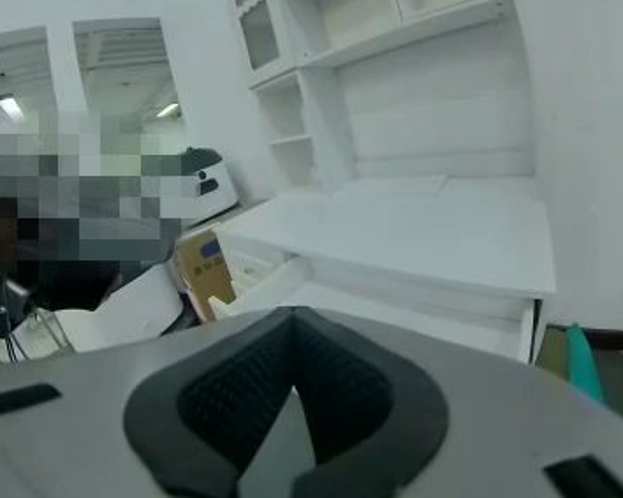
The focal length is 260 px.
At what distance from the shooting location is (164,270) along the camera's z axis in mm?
1319

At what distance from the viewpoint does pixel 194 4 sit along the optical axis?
4.013 feet

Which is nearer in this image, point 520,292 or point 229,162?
point 520,292

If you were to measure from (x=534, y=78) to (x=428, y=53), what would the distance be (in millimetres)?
418

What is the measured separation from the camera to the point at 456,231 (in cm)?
57.0

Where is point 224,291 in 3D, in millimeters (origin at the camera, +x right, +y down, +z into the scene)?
(-440, 227, 1348)

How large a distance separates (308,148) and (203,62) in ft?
3.692

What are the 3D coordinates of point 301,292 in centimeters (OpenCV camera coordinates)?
(-2.5, 11.9, 73.2)

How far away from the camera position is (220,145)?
176.4cm

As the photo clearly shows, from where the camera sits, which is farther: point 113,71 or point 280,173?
point 113,71

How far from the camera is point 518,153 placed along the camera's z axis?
0.713m

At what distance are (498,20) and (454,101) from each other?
12.00 inches

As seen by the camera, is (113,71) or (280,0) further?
(113,71)

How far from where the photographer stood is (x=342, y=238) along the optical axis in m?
0.680

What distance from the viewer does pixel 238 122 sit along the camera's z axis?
152.1cm

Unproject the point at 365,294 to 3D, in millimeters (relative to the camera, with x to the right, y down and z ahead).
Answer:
(133, 115, 673)

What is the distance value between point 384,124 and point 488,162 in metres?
0.420

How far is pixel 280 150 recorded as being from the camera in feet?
3.706

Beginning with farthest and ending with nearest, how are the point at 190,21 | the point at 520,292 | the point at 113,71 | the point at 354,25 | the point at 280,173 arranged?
the point at 113,71 → the point at 190,21 → the point at 280,173 → the point at 354,25 → the point at 520,292

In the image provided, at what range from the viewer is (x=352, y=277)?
0.711 m

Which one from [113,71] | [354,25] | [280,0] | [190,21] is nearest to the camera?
[280,0]

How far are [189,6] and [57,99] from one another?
1.224 meters

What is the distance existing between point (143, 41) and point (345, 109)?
9.138 ft
